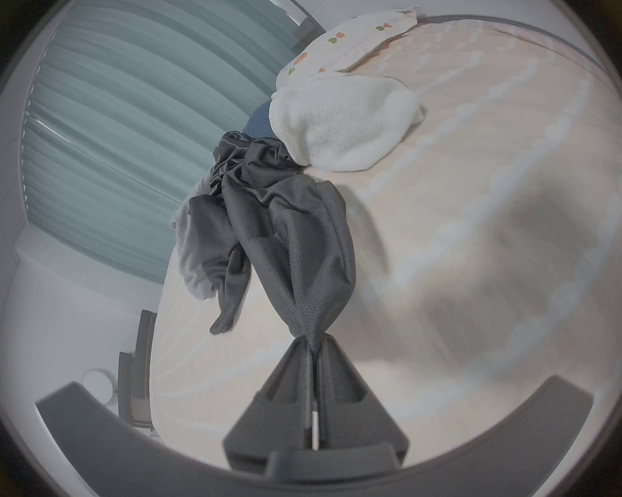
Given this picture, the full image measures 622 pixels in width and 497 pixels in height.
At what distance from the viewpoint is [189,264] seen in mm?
261

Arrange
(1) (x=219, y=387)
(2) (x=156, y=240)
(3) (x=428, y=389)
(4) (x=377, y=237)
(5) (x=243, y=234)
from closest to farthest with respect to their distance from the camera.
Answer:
(3) (x=428, y=389)
(4) (x=377, y=237)
(5) (x=243, y=234)
(1) (x=219, y=387)
(2) (x=156, y=240)

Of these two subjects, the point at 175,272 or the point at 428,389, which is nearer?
the point at 428,389

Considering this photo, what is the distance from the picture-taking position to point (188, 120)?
89.5cm

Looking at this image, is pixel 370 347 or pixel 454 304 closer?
pixel 454 304

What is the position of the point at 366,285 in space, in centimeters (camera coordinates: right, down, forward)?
(3.9, 2.6, 11.8)

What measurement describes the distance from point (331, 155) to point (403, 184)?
8.3 cm

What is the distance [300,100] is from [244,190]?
0.412 ft

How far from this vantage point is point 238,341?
0.638 feet

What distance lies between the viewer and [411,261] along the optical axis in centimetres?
10.2

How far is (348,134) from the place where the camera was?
0.464 feet

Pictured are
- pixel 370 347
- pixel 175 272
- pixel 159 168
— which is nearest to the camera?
pixel 370 347

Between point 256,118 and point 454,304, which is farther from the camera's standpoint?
point 256,118

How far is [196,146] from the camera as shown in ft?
3.468

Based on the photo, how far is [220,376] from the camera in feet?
0.638

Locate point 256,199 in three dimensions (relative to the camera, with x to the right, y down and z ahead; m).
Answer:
(-0.063, -0.056, 0.190)

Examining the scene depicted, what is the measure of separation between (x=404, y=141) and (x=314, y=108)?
3.54 inches

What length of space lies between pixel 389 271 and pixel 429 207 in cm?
5.3

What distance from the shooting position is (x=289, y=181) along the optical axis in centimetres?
17.9

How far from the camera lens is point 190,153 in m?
1.079

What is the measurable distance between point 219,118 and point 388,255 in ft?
4.758

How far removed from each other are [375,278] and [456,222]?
0.066 m

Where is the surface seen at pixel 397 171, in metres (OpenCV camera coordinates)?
(0.075, -0.066, 0.131)
